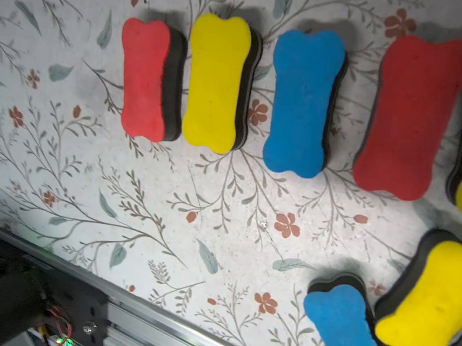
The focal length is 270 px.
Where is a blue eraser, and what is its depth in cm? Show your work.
Position in the image: (307, 56)
Opposite edges: (274, 99), (332, 106)
Size in the image = sqrt((332 - 274)^2 + (106 - 99)^2) = 58 px
Physical size: about 3.2 cm
Distance = focal length * physical size / size in the image = 270 * 3.2 / 58 = 14.9 cm
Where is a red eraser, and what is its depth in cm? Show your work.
Position in the image: (426, 73)
Opposite edges: (375, 104), (446, 125)
Size in the image = sqrt((446 - 375)^2 + (125 - 104)^2) = 74 px
Physical size: about 3.4 cm
Distance = focal length * physical size / size in the image = 270 * 3.4 / 74 = 12.4 cm
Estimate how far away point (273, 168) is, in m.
0.16
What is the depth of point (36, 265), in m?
0.30
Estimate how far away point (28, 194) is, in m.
0.29
